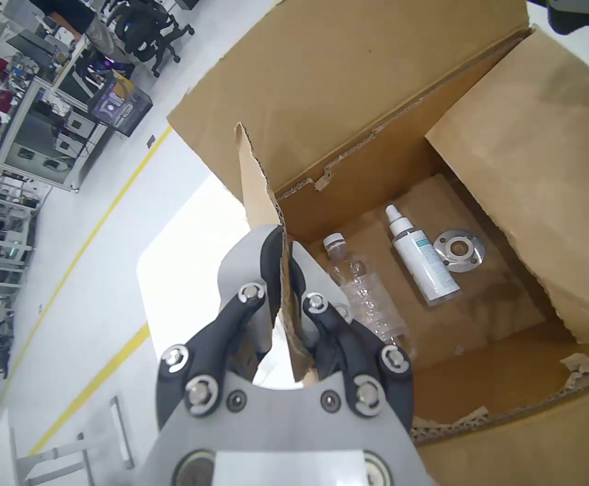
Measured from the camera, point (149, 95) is 225.3 centimetres away.
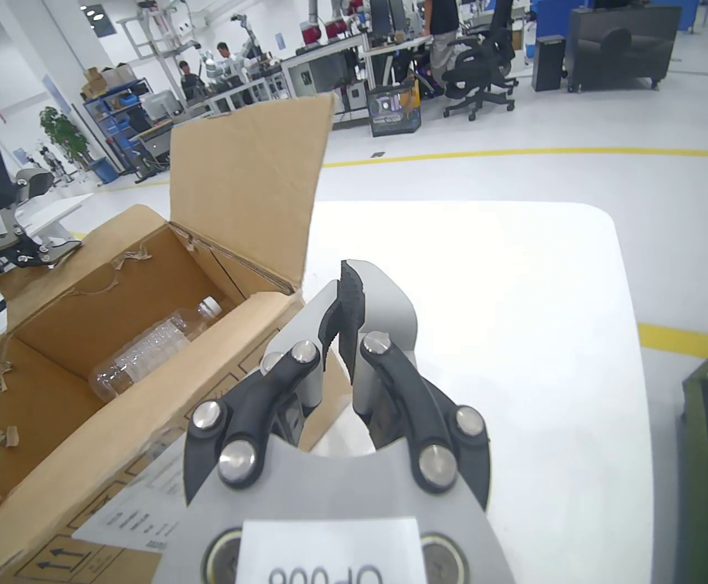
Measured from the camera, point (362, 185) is 206.1 centimetres away.
